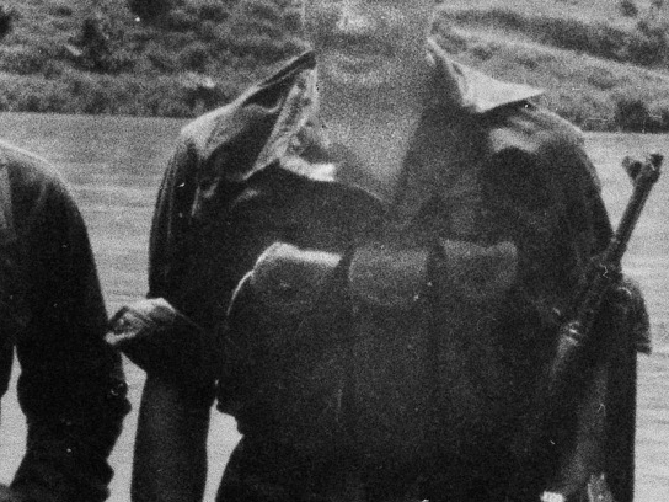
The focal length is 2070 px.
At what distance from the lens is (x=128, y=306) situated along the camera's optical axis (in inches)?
125

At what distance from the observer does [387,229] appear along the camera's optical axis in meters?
3.18

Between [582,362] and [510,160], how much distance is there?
0.33 metres

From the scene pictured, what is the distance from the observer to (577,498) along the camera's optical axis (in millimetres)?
3074

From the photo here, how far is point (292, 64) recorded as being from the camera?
129 inches

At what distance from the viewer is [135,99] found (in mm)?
4193

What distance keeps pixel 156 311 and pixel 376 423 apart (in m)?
0.38

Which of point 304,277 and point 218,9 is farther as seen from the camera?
point 218,9

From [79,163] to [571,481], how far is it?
117 cm

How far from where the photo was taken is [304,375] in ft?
10.4

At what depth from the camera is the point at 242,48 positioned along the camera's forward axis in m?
4.27

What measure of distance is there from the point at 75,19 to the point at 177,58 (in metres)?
0.22

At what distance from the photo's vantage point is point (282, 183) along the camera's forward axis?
3179 millimetres

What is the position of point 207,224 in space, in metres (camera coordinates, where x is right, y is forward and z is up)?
(-0.20, 3.19, 0.04)

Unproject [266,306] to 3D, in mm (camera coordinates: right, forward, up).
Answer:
(-104, 3151, -85)

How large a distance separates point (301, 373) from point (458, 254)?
30 centimetres

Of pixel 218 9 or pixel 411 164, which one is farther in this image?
pixel 218 9

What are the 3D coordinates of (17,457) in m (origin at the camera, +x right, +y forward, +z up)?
(-0.56, 3.67, -0.37)

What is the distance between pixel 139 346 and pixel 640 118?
152cm

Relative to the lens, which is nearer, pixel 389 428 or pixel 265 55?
pixel 389 428

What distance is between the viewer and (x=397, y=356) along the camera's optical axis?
3163mm
